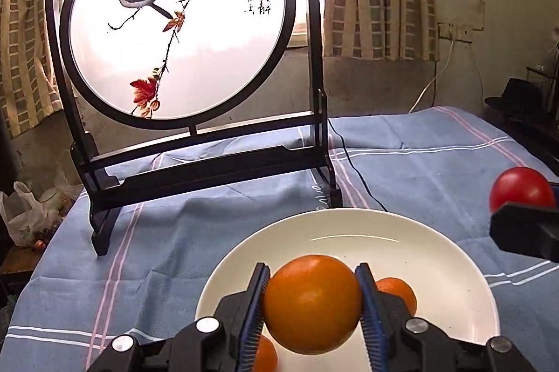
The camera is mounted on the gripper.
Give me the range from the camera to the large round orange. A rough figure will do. About 0.09 meters.
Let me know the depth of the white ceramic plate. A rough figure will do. About 0.27 meters.
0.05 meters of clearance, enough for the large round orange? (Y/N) Y.
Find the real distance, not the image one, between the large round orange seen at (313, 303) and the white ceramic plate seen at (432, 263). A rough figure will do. About 0.22 meters.
